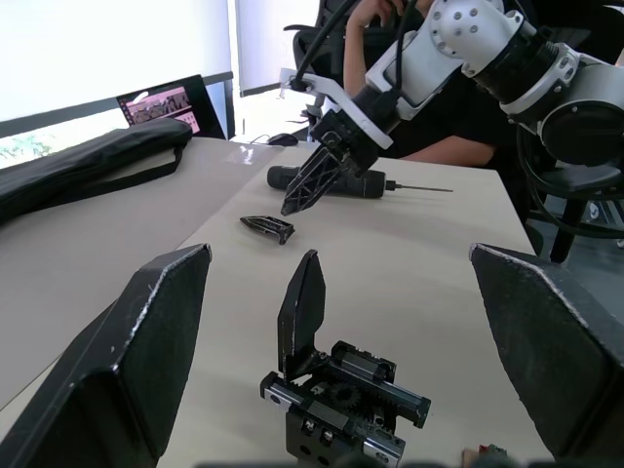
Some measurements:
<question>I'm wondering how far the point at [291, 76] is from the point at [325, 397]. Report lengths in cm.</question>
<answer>26.3cm</answer>
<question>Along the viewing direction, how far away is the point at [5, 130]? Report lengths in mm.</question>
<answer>759mm</answer>
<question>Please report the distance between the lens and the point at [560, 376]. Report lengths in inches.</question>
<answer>2.6in</answer>
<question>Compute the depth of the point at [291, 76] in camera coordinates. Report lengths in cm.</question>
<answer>33.6cm</answer>
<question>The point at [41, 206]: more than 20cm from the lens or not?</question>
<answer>yes</answer>
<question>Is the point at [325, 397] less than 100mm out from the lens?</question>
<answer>no</answer>
